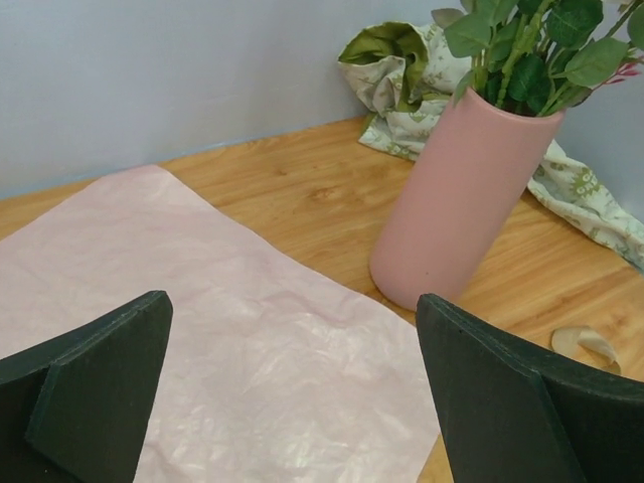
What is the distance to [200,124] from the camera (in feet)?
2.107

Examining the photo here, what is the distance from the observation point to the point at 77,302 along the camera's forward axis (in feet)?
1.581

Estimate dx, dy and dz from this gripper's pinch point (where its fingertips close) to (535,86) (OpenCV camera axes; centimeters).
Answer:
(18.0, -14.3, 20.7)

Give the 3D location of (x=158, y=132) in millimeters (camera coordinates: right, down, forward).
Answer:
(-238, -158, 615)

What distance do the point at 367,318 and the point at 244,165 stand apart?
1.033ft

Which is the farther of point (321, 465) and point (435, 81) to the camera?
point (435, 81)

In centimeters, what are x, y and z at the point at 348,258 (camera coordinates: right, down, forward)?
(3.4, 2.2, 58.7)

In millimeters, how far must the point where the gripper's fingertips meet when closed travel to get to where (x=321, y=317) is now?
374

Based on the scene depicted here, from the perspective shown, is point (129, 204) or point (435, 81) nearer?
point (129, 204)

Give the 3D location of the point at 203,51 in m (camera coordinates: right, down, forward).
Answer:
(-0.157, -0.251, 0.565)

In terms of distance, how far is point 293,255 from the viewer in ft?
1.888

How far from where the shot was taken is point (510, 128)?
35.6 centimetres

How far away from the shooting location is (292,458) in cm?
41.7

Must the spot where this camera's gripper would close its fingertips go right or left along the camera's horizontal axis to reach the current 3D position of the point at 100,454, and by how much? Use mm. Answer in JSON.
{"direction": "left", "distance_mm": 39}

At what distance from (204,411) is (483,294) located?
1.238ft

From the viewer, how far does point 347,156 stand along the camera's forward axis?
2.363 feet

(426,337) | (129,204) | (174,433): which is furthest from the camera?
(129,204)

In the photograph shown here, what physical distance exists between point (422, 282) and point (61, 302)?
415 mm

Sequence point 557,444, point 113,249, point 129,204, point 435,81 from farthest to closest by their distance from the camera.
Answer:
point 435,81
point 129,204
point 113,249
point 557,444

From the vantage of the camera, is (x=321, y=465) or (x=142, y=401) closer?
(x=142, y=401)

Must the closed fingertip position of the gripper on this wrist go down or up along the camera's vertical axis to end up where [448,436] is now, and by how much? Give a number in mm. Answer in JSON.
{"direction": "down", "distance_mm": 33}

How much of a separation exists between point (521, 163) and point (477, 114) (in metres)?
0.060

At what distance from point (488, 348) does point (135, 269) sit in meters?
0.503

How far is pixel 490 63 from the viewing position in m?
0.347

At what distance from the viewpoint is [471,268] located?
1.600ft

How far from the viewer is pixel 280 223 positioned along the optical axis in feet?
1.985

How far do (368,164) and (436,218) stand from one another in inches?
11.58
